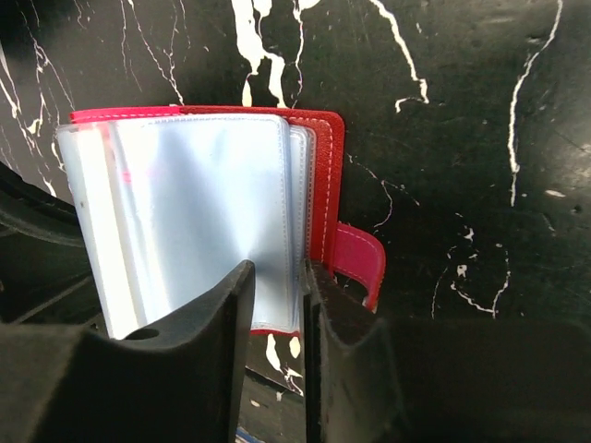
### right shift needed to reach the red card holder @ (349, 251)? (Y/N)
Y

